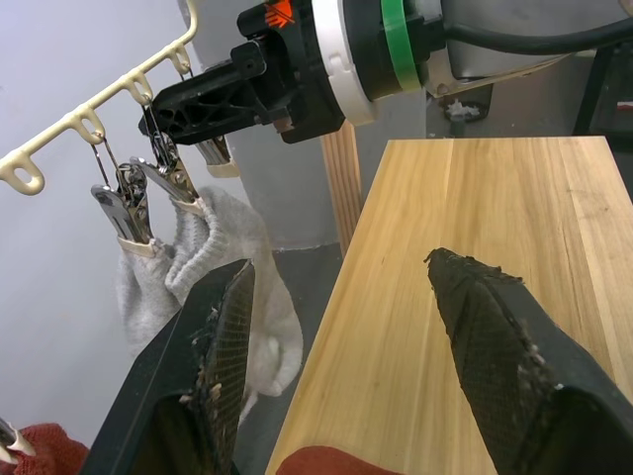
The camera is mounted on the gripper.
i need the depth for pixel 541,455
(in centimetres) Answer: 6.2cm.
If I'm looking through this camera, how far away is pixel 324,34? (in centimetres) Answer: 13.2cm.
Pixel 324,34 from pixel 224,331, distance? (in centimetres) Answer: 10.9cm.
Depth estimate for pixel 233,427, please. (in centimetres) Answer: 7.9cm.
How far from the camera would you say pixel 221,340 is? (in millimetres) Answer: 68mm.
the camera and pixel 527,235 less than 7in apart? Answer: No.
